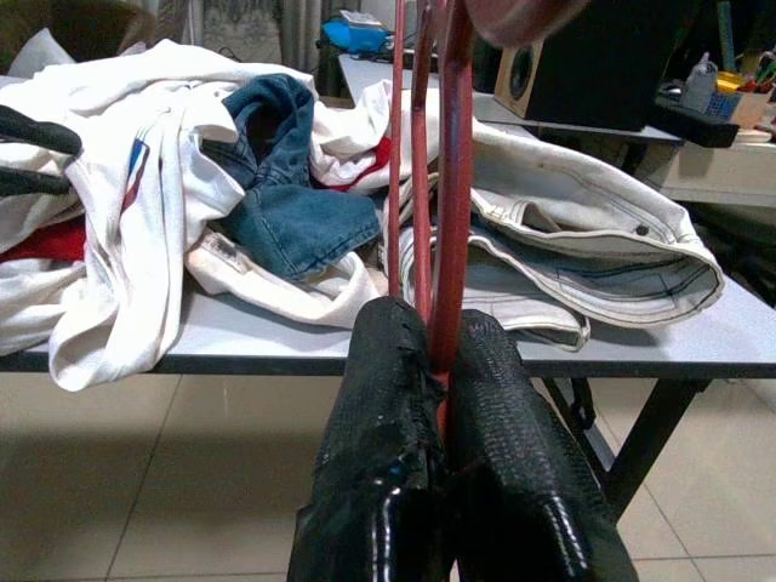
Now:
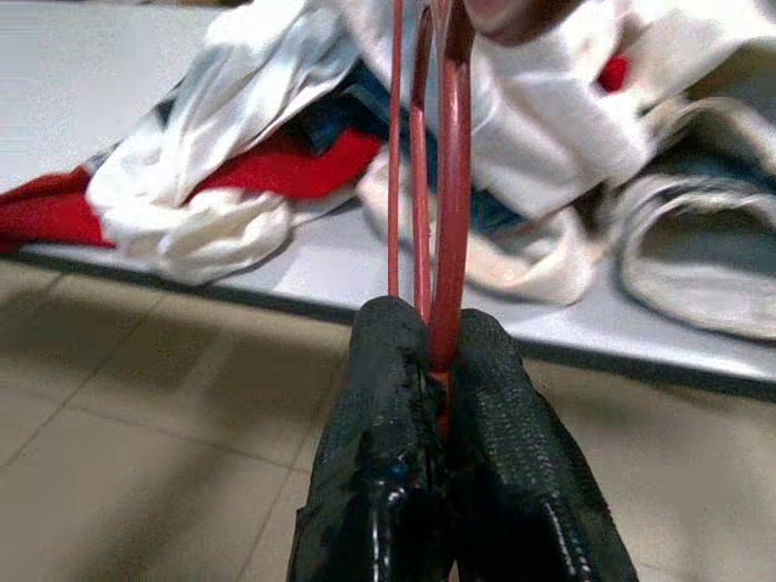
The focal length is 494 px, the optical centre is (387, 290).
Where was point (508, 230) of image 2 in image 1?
[315, 273]
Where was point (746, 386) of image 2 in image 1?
hidden
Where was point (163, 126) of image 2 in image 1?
out of view
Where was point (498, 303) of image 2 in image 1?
[313, 334]
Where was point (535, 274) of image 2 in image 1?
[338, 305]
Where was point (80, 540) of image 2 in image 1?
out of view
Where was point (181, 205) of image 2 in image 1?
out of view
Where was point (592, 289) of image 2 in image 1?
hidden
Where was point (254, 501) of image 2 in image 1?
out of view
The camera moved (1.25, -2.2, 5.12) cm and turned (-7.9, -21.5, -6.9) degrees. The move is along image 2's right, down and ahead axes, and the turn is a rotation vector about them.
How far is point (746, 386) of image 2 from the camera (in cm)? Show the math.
Same point in image 1: hidden, so can't triangulate
Estimated depth ≈ 23.0 cm
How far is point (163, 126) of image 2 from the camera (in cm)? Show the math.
Same point in image 1: out of view, so can't triangulate
Estimated depth ≈ 32.2 cm
